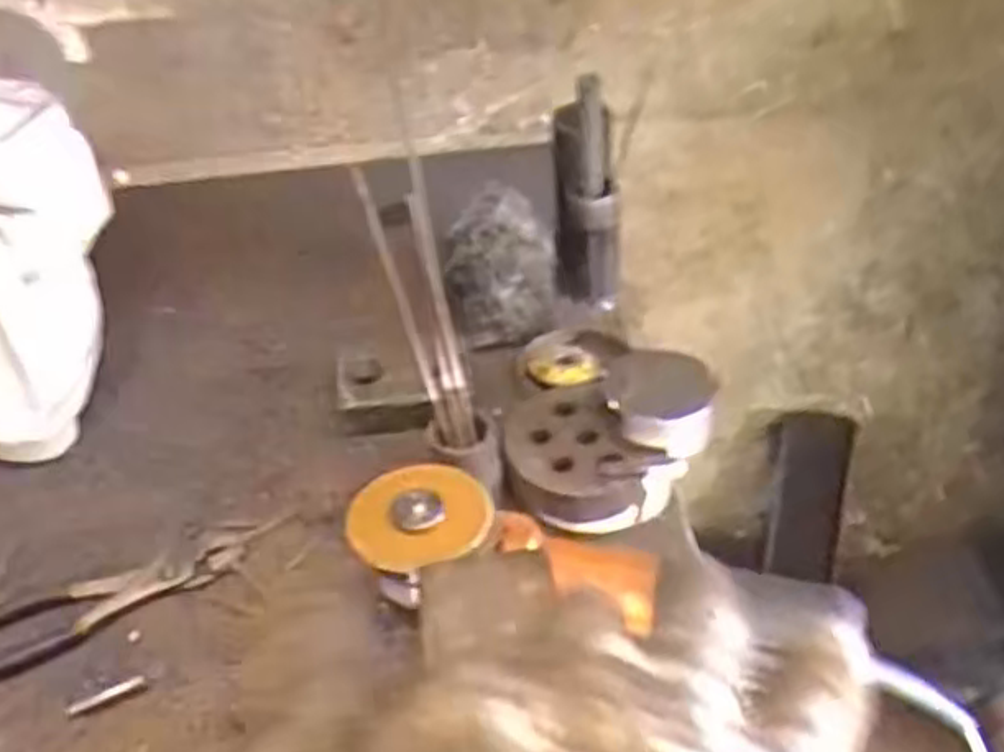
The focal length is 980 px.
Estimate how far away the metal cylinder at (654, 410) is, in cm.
64.5
